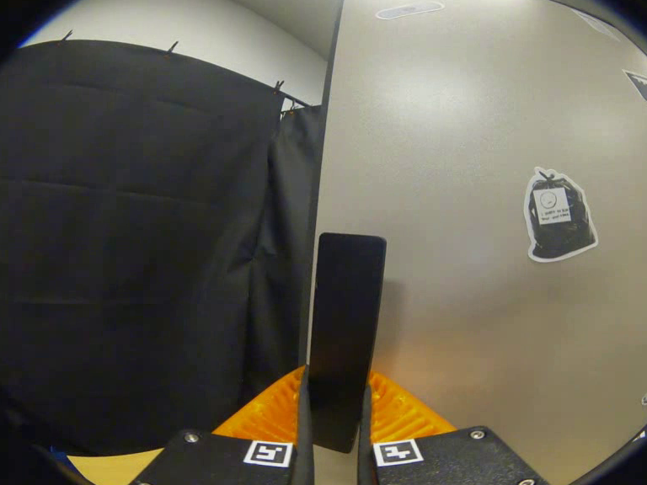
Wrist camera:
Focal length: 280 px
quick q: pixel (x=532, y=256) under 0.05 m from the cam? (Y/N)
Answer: N
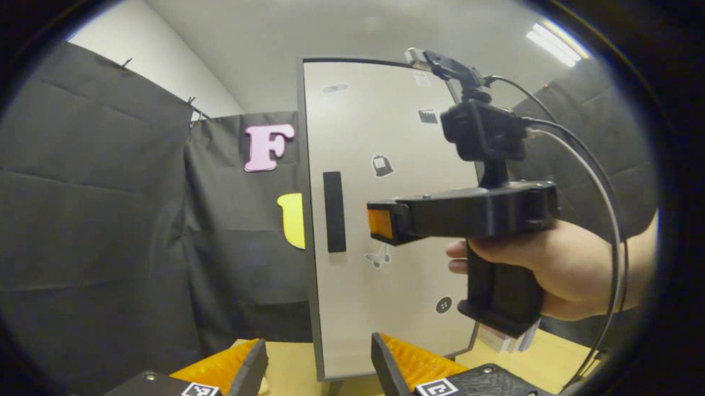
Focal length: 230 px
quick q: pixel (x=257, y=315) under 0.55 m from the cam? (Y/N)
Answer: N
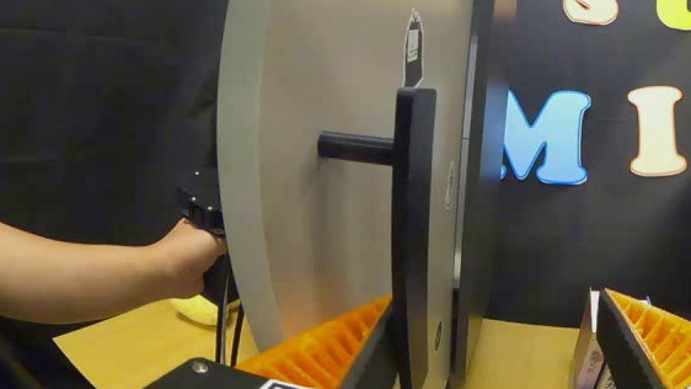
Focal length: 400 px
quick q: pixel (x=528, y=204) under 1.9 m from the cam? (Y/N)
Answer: Y
